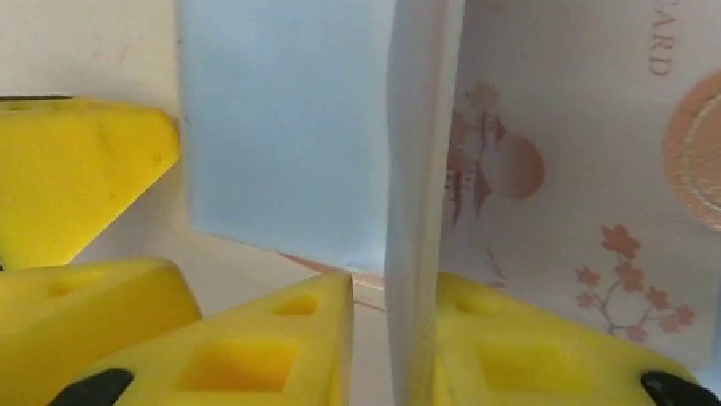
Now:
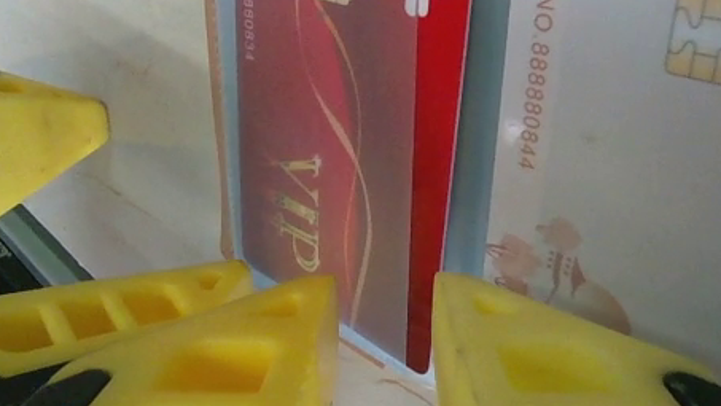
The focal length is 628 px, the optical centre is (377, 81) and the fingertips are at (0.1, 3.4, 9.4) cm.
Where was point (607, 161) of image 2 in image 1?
[511, 24]
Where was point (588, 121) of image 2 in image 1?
out of view
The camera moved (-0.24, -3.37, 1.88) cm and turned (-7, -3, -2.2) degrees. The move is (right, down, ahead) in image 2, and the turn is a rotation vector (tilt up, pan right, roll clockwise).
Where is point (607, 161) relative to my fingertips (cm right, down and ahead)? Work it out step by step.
Match in image 1: (511, 24)
Lens distortion: small
With the camera's turn undone = (511, 24) rotated by (7, 3, 2.2) degrees = (552, -50)
Shift in y = -50 - 161 = -211 px
Pixels from centre = -50 - 81 = -131 px
Depth = (focal length * move down - pixels from centre * move ahead) / shift = (628 * (-3.37) - (-131) * 1.88) / (-211) = (-2116.36 - (-246.28)) / (-211) = -1870.08 / (-211) = 8.9 cm
Right of the camera = (x - centre x) * depth / focal length = (607 - 377) * 8.9 / 628 = 3.3 cm
Down from the camera = (y - centre y) * depth / focal length = (161 - 81) * 8.9 / 628 = 1.1 cm
Offset = (right, down, depth) - fingertips = (3.3, 1.1, 8.9) - (0.1, 3.4, 9.4) = (3.2, -2.3, -0.5) cm
Would closing now pinch that exact spot? no
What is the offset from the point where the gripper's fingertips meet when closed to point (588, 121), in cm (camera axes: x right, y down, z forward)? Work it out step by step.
Match in image 1: out of view, so can't triangulate
Depth by eye: about 8.9 cm
Right of the camera = (x - centre x) * depth / focal length = (588 - 377) * 8.9 / 628 = 3.0 cm
Down from the camera = (y - centre y) * depth / focal length = (121 - 81) * 8.9 / 628 = 0.6 cm
Offset = (right, down, depth) - fingertips = (3.0, 0.6, 8.9) - (0.1, 3.4, 9.4) = (2.9, -2.8, -0.5) cm
Would closing now pinch that exact spot? no
